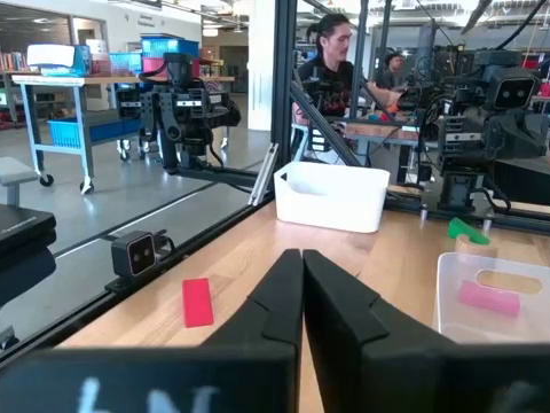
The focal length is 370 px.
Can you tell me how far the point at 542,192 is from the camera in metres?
2.476

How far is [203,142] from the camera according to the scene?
927mm

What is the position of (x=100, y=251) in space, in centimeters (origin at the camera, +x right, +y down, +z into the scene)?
(-112.8, 29.1, 238.2)

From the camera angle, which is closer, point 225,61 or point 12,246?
point 12,246

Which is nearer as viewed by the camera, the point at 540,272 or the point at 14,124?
the point at 540,272

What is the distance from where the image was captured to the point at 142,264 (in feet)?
1.521

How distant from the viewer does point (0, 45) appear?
4401 mm

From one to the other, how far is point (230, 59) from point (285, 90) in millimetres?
4498

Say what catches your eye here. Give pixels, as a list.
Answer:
- white tray (330,195)

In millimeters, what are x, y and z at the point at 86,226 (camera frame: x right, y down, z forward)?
(-1369, 145, 2679)

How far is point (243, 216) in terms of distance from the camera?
0.695 meters

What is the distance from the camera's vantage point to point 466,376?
0.037m

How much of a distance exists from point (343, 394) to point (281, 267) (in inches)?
1.18

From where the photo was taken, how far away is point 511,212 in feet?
2.339

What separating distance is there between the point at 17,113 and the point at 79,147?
213.4cm

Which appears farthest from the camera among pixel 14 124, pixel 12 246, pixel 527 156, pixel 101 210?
pixel 14 124

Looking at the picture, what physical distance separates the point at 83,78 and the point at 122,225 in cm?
123.3

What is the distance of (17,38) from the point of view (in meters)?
4.456
